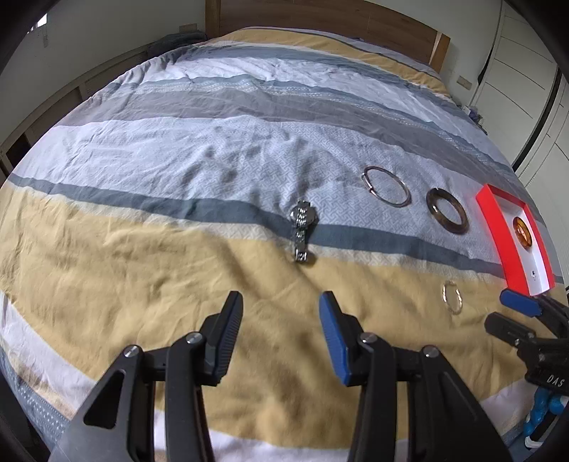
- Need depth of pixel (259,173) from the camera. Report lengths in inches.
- It's 9.0 inches away.
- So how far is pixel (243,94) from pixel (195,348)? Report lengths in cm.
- Roughly 44.0 centimetres.
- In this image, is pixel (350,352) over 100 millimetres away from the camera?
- nope
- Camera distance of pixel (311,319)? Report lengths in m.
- It's about 0.152 metres away.
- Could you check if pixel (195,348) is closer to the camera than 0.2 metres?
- yep
